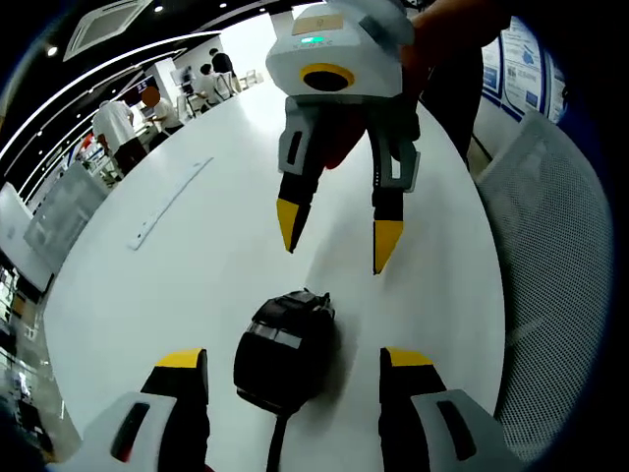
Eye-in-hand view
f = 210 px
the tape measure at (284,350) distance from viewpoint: 10.4 centimetres.
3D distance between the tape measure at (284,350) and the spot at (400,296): 13.0 centimetres.
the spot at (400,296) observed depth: 18.1 centimetres.
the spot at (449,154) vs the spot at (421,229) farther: The spot at (449,154).
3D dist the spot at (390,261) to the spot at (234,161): 36.8 centimetres.
